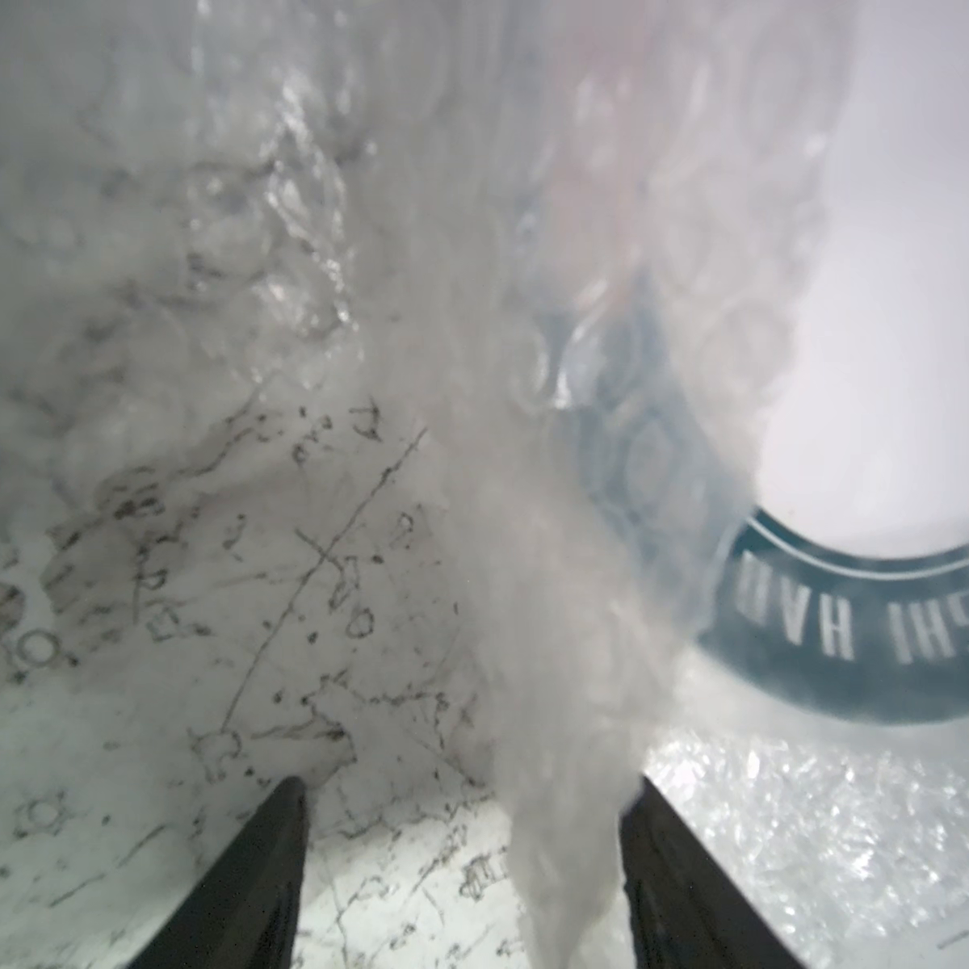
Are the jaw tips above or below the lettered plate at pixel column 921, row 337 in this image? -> below
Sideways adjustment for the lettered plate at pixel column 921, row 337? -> right: 0.078 m
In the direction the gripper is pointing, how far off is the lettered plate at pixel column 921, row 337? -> 0.029 m
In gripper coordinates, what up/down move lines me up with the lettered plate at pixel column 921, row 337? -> up: 0.069 m
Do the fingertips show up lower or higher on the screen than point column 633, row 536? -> lower
